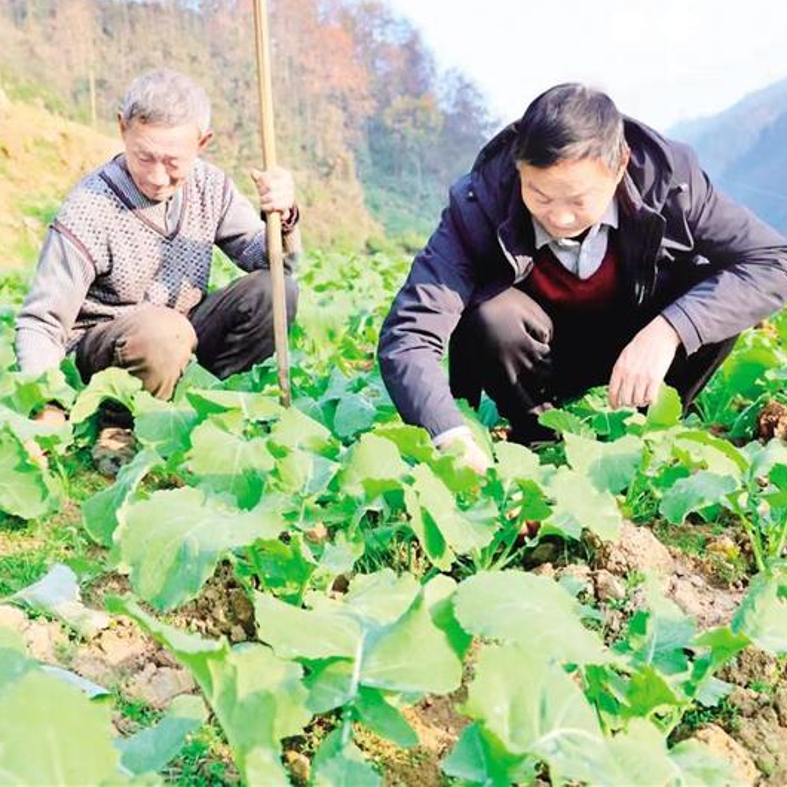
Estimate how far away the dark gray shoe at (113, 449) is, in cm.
307.2
